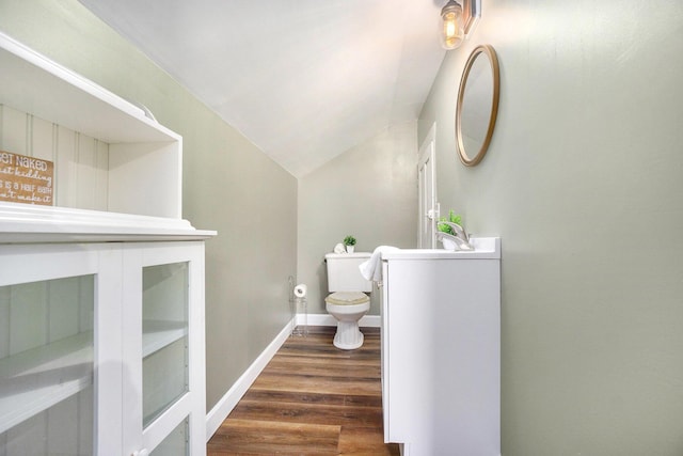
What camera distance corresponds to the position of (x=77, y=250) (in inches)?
20.6

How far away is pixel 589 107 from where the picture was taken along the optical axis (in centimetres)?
64

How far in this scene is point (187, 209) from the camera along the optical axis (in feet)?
3.98

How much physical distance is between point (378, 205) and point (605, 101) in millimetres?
2355

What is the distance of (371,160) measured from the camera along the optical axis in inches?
116

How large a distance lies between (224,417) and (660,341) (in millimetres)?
1775

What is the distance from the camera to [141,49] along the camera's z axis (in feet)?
3.24

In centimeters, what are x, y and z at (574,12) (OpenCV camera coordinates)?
(60, -55, 69)

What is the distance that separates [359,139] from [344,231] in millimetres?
996

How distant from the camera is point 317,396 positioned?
1.69 metres

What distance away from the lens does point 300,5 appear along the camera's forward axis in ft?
3.39

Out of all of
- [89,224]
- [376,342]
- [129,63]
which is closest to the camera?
[89,224]

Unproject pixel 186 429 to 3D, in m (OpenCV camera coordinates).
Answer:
(-0.49, 0.64, 0.86)

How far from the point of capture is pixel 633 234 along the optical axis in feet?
1.77

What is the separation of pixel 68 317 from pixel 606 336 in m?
1.17

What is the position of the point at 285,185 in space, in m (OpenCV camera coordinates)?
(-0.54, -0.41, 2.58)

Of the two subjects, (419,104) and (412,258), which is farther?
(419,104)

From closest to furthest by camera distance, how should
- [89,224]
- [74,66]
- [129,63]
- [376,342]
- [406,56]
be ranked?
[89,224], [74,66], [129,63], [406,56], [376,342]

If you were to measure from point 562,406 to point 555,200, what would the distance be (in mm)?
566

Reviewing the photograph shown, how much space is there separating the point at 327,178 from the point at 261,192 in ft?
3.59

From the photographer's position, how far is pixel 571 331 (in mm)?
705

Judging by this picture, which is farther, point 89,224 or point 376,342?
point 376,342

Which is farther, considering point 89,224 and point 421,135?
point 421,135
